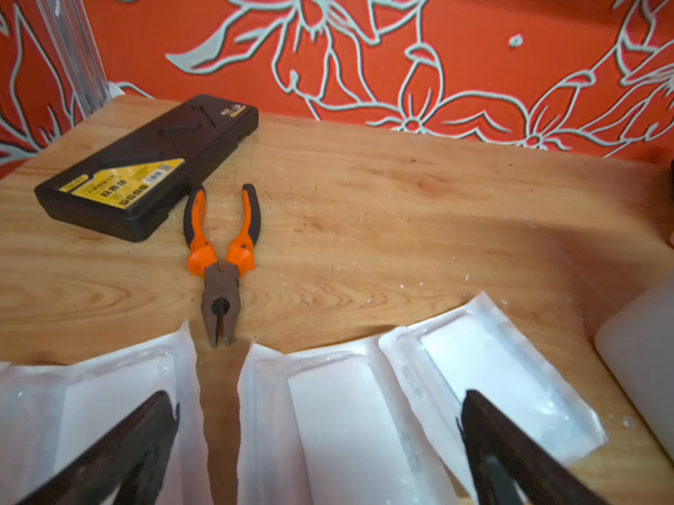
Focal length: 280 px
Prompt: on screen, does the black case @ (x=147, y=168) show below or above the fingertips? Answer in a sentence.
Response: The black case @ (x=147, y=168) appears above the fingertips in the photo.

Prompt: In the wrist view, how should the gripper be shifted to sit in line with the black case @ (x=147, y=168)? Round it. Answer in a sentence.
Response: Shift it 16 cm to the left and 3 cm up.

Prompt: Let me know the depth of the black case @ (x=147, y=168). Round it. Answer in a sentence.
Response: I'd estimate 26 cm.

